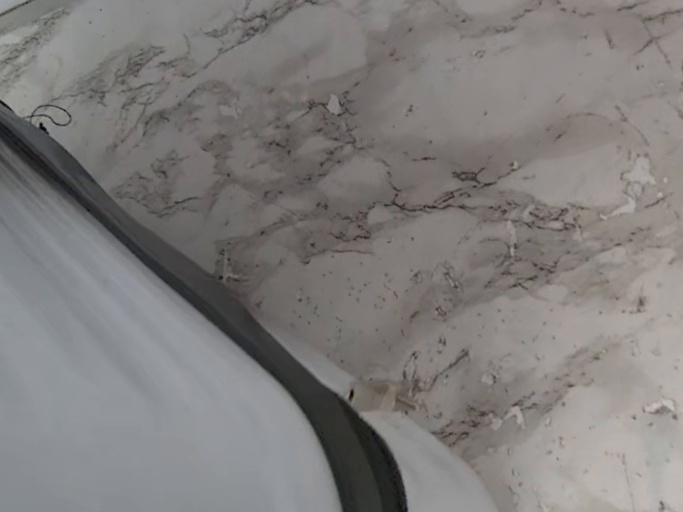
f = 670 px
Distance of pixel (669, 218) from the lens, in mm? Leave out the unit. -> 260
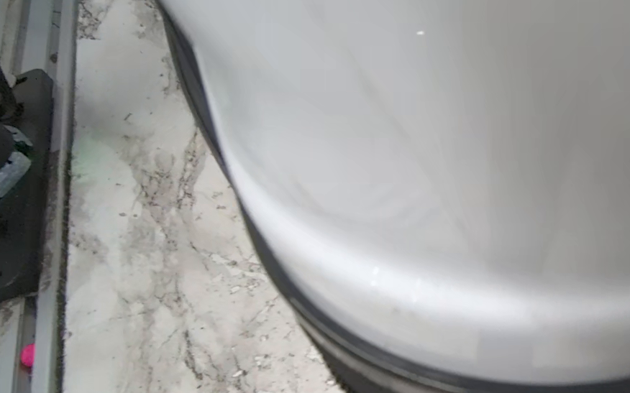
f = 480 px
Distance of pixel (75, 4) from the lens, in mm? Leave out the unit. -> 547
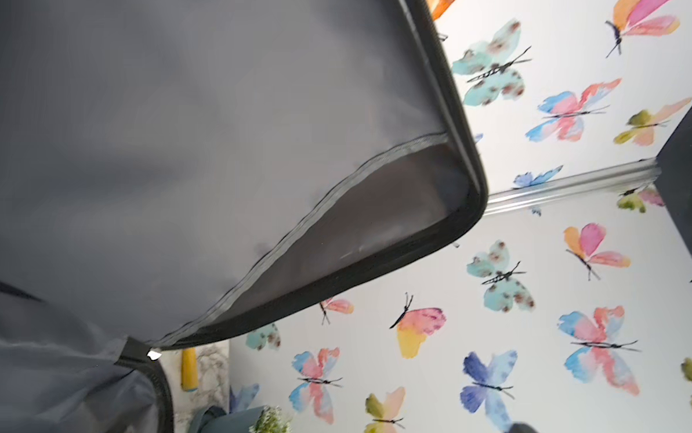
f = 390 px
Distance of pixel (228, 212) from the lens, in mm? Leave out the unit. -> 247
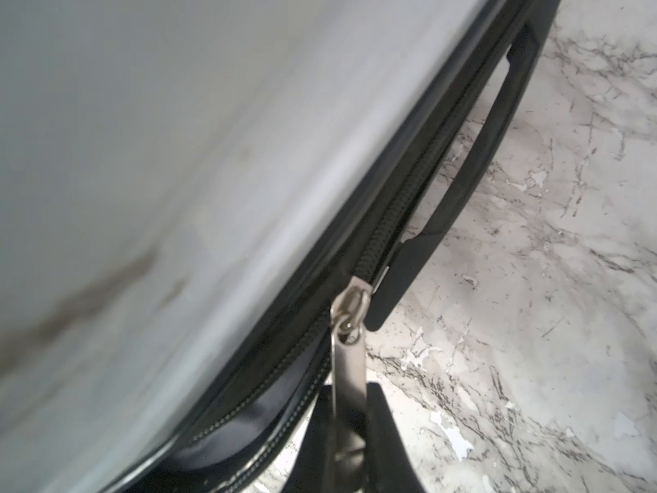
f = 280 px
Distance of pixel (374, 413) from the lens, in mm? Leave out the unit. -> 78
